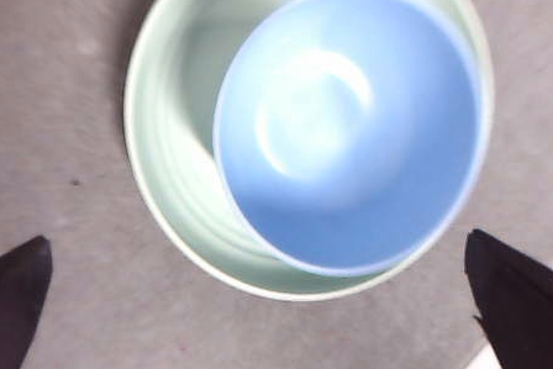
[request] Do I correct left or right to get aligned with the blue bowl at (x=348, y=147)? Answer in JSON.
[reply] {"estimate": "right"}
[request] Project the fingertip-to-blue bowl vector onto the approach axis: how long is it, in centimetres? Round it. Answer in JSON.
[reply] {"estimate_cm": 19}
